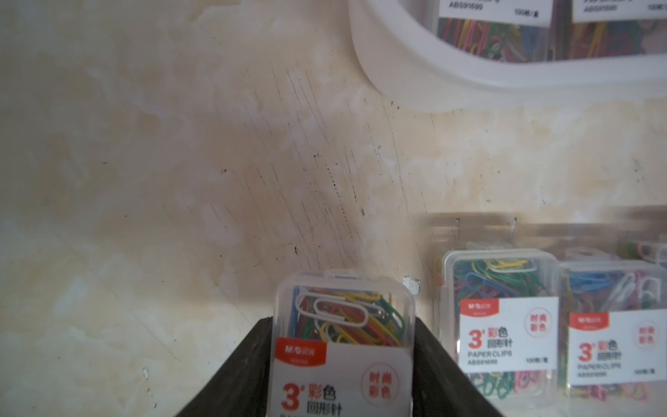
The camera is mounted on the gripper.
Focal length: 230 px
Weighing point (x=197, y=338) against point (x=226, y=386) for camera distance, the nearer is point (x=226, y=386).
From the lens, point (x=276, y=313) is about 2.8 in away.
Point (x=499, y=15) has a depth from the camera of 3.7 in.
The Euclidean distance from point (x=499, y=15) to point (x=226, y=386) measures 6.1 in.
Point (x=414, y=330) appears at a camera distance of 3.2 in.
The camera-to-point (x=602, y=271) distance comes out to 4.2 in.
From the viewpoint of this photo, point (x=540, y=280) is 4.1 in away.
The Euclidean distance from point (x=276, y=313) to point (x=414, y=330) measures 1.9 in.
